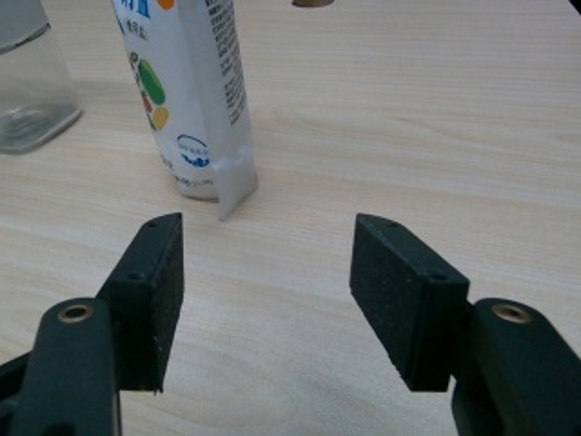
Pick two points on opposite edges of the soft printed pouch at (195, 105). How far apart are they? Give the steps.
Physical span ≈ 4.7 cm
Endpoints: (146, 113), (246, 98)
Span in the image = √((246 − 146)² + (113 − 98)²) = 101 px
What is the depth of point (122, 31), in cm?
16.3
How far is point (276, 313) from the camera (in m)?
0.160
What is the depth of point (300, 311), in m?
0.160
